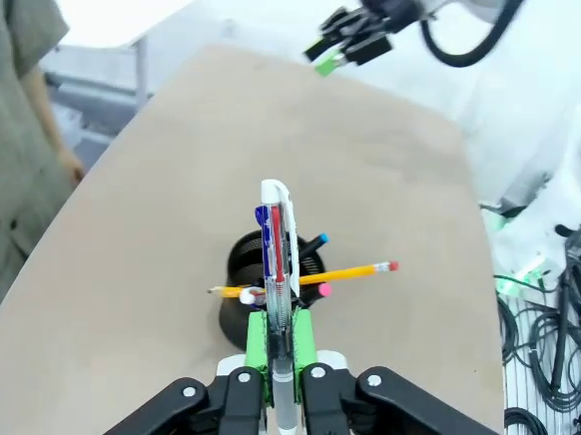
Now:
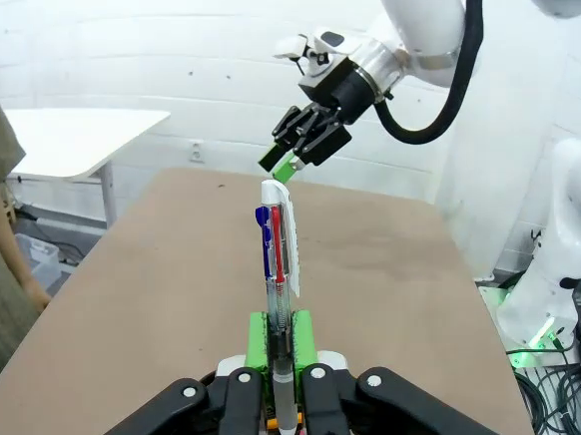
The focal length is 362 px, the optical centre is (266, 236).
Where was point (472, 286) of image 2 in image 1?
[477, 209]
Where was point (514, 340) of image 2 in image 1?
[503, 268]
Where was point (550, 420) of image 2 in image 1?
[519, 351]
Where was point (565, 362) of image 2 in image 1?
[544, 303]
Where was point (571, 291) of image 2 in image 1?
[564, 239]
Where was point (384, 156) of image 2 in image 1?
[417, 62]
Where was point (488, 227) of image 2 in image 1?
[505, 156]
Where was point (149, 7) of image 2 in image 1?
out of view
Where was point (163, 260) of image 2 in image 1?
[199, 134]
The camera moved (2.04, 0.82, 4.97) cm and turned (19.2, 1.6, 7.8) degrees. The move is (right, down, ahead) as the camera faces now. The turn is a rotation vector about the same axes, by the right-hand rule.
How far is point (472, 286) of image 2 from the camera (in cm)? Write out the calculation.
Match in image 1: (477, 209)
Lens distortion: too large to triangulate
Depth by eye: about 49.9 cm
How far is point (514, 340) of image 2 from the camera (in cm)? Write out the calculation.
Match in image 1: (503, 268)
Lens distortion: too large to triangulate
Depth by eye: about 57.3 cm
